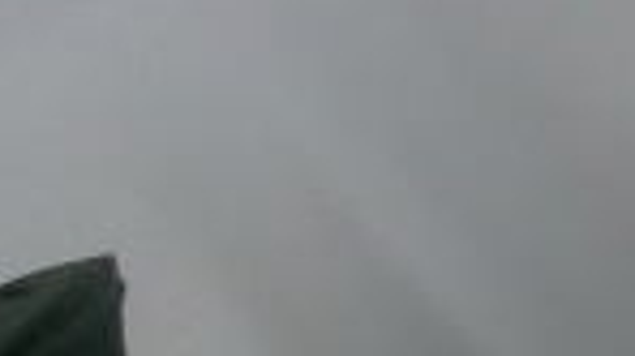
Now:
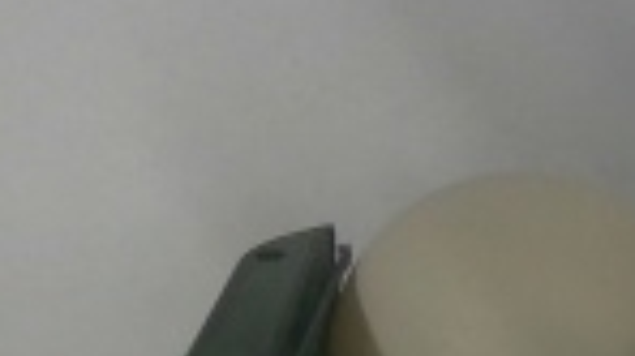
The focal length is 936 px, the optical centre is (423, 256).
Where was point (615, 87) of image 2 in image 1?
out of view
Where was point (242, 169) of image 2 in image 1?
out of view
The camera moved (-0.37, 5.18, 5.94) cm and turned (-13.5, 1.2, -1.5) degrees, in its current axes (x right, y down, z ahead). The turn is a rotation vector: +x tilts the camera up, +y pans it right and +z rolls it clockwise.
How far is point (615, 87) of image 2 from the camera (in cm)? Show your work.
Match in image 1: out of view, so can't triangulate
Depth by eye ≈ 16.6 cm
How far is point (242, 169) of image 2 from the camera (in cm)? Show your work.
Match in image 1: out of view, so can't triangulate
Depth by eye ≈ 16.2 cm
